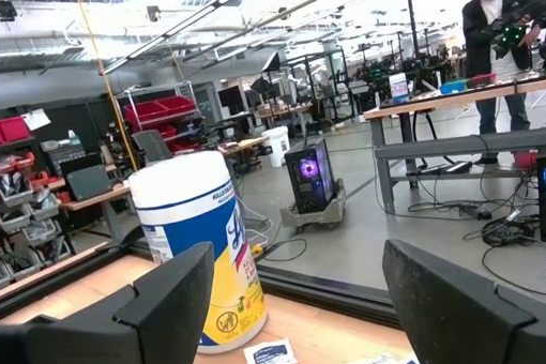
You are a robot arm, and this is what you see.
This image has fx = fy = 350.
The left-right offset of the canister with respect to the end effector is 2 in left.
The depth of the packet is 14 in.
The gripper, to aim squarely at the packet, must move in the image down.
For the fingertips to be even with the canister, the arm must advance 9 in.
